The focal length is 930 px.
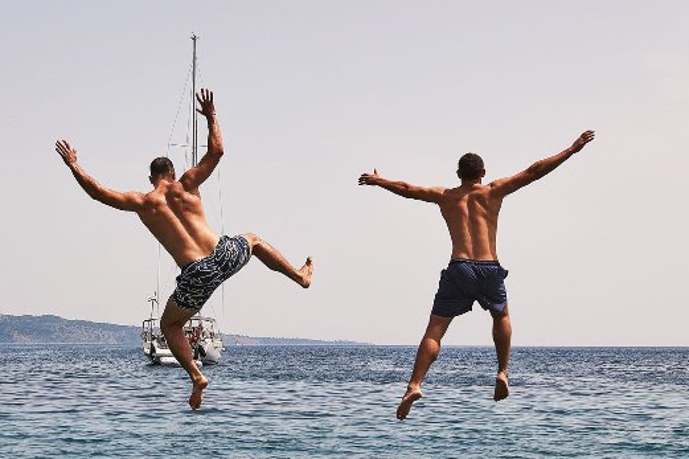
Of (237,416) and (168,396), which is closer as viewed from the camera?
(237,416)

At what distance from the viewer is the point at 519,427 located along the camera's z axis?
41609 millimetres

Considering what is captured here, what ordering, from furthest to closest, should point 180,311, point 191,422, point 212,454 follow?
point 191,422 → point 212,454 → point 180,311

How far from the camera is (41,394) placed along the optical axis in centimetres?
6021

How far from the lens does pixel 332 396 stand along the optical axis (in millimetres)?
64950

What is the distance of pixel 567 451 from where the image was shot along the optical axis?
107ft

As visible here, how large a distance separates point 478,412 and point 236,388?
94.2 feet

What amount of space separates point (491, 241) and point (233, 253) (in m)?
2.97

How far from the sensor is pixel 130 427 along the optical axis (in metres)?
38.4

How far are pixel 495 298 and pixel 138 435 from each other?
27146 mm

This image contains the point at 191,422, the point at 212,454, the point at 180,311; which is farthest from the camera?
the point at 191,422

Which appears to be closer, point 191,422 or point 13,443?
point 13,443

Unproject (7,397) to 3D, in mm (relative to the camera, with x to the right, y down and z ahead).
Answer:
(-21119, 10562, 57164)

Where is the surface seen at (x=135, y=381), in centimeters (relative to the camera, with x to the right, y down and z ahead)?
(-1778, 1298, 7817)

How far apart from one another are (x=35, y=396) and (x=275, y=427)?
25316 millimetres

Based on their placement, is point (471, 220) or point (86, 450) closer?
point (471, 220)

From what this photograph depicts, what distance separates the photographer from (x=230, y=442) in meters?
33.4

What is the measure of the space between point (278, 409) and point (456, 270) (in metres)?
42.0

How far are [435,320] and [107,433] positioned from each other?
2763 cm

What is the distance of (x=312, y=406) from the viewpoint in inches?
2131

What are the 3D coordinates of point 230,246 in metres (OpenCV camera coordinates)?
(-1.31, 0.21, 10.60)

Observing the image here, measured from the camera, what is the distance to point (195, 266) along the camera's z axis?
10.4m

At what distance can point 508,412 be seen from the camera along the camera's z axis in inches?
2024
